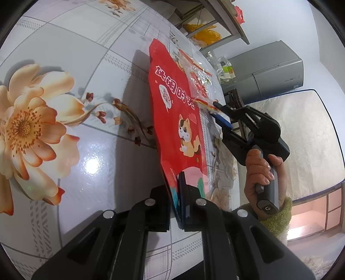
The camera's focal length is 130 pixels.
distance camera to the flowered table at [75, 64] - 76 mm.
camera-to-large red snack bag at [178, 112] distance - 151 mm.
point [133, 189]–the large red snack bag at [178, 112] distance - 98 mm.
the grey fridge at [269, 71] depth from viewpoint - 1195 mm.
range to point [214, 132] - 265 mm.
point [148, 226] z distance from camera - 63 mm.
more remote of point [243, 155] and point [128, 240] - Point [243, 155].
